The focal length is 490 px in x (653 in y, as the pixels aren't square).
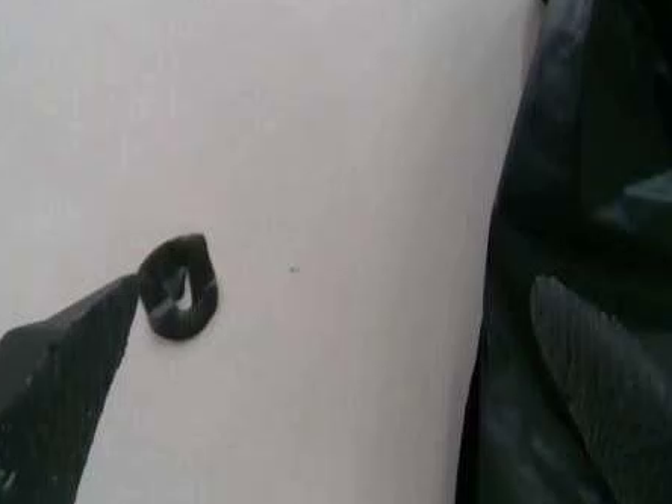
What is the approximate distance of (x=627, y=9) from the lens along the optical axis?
1.032 ft

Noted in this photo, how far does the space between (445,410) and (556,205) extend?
151 millimetres

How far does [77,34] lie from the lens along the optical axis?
37.3 centimetres

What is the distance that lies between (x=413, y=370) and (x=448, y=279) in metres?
0.06

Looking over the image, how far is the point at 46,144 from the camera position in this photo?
0.38m

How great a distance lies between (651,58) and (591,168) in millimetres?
60

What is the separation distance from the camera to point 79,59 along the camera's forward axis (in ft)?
1.23

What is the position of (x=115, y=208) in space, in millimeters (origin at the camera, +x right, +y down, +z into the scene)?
(-178, -26, 382)

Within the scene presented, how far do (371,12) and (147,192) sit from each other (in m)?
0.20

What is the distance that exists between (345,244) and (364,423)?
4.36 inches

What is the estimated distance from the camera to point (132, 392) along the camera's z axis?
0.39 meters

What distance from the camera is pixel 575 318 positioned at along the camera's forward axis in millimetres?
109

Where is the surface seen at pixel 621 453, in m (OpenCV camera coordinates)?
(0.053, 0.028, 0.093)

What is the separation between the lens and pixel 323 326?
1.296 feet

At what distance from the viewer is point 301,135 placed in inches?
15.30

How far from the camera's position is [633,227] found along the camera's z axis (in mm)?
317

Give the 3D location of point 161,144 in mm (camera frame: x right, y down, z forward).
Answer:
(-139, -64, 382)
